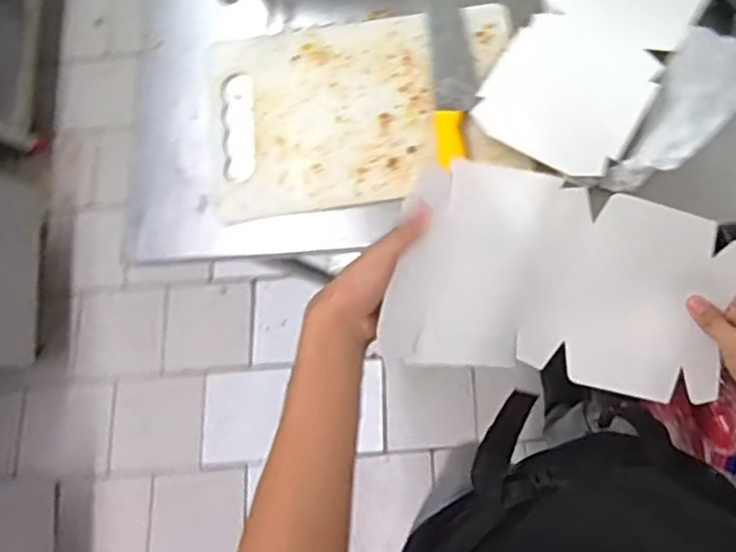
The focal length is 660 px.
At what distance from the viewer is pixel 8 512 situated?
156.9 centimetres

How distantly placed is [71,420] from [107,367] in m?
0.13

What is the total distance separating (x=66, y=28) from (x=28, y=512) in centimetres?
122.7

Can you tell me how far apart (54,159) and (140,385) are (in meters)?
0.65

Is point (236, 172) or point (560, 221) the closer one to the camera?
point (560, 221)

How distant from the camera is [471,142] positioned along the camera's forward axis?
0.74m

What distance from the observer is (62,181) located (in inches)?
76.07

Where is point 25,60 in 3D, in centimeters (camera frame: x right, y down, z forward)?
(-82.8, -55.6, 179.7)

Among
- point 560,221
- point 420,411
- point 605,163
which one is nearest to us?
point 560,221

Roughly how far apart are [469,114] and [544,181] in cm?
22.3

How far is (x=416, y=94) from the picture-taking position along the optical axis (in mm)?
776

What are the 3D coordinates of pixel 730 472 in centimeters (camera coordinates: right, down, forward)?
(71.8, 38.7, 126.4)

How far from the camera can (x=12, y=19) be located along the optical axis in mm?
1767

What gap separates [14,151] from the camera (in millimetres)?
1794

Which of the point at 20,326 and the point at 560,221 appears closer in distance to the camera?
the point at 560,221

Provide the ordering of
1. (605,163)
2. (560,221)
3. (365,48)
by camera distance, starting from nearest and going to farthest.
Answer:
(560,221) → (605,163) → (365,48)

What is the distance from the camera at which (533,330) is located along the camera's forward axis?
0.59 metres

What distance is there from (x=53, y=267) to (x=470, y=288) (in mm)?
1465

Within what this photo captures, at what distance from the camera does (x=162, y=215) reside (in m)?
0.84

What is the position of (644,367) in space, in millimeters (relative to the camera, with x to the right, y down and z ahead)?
(254, 83, 588)

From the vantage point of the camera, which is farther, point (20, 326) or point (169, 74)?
point (20, 326)

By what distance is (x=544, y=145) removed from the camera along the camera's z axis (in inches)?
28.10

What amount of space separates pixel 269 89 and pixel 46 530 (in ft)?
3.98
